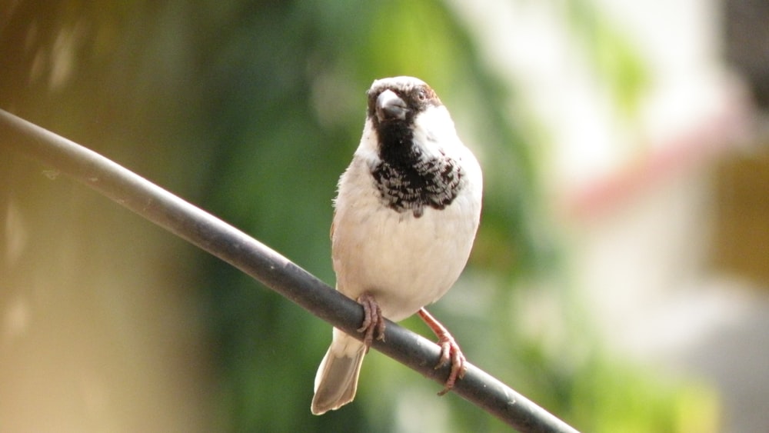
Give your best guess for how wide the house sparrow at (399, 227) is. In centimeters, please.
About 5.5 cm.
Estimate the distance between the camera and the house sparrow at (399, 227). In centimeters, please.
About 52.8 cm.
